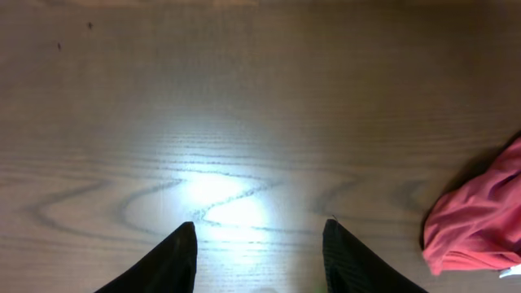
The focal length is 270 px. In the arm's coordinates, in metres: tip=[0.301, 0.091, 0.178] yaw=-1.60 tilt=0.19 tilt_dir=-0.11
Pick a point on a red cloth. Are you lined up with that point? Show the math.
Red cloth: at (473, 223)
Spot straight below the gripper: (256, 136)
Gap right in the picture ≈ 0.229 m
Gap up in the picture ≈ -0.086 m
Picture right, in the arm's axes = (cos(yaw), sin(yaw)) = (cos(-1.60), sin(-1.60)) = (-0.029, -1.000)
Picture up, in the arm's axes = (-sin(yaw), cos(yaw)) = (1.000, -0.029)
Move = gap right × picture right + gap up × picture up = 0.229 × (-0.029, -1.000) + (-0.086) × (1.000, -0.029) = (-0.093, -0.227) m
Goal = tip + move = (0.301, 0.091) + (-0.093, -0.227) = (0.208, -0.136) m
Length of the move = √((-0.093)² + (-0.227)²) = 0.245 m
Lined up (within 0.02 m)? 0.245 ≥ 0.02, so no
